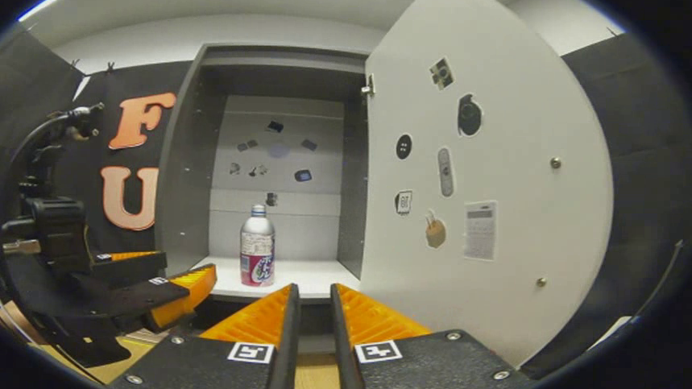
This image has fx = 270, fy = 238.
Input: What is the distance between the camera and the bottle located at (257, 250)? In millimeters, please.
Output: 445 millimetres
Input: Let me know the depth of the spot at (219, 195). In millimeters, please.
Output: 677 millimetres
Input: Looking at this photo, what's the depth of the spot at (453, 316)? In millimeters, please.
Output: 222 millimetres
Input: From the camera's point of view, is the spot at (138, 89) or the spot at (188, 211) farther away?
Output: the spot at (138, 89)
